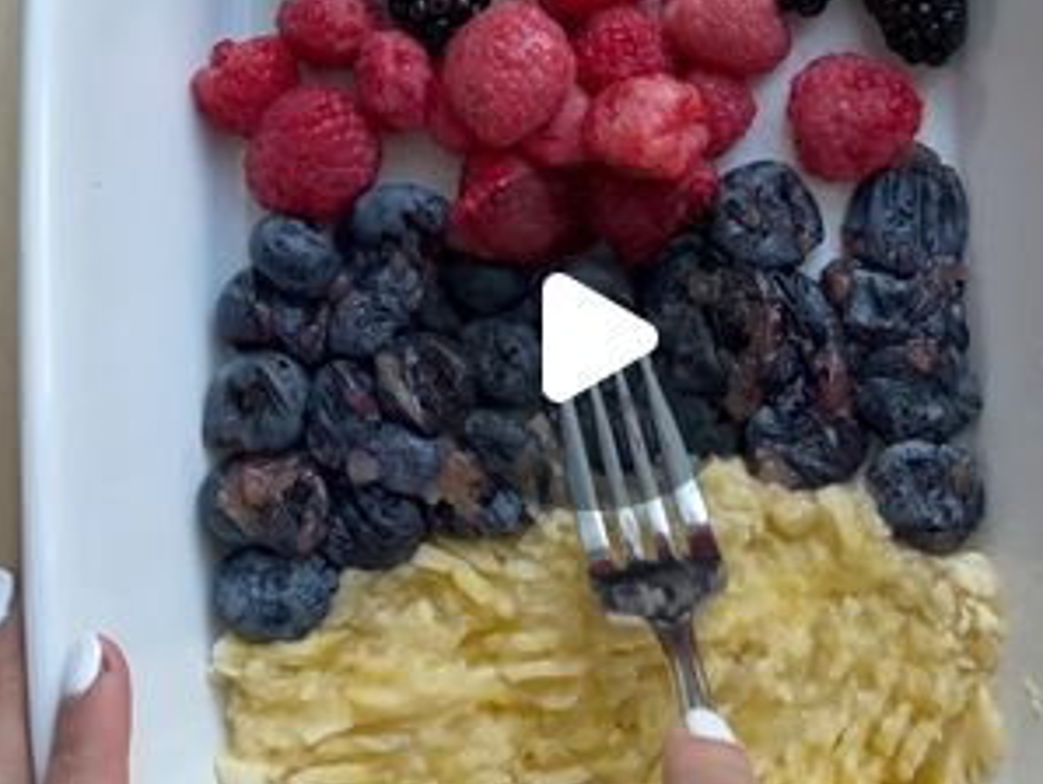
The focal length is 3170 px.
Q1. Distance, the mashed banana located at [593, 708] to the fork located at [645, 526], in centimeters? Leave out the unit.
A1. 3.7

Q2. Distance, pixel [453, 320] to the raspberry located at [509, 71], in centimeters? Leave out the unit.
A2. 5.0

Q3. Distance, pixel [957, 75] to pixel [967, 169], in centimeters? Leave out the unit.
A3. 1.8

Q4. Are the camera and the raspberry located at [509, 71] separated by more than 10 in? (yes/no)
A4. yes

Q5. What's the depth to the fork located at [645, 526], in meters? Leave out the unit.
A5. 0.564

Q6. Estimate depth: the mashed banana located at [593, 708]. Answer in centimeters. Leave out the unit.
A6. 57.5

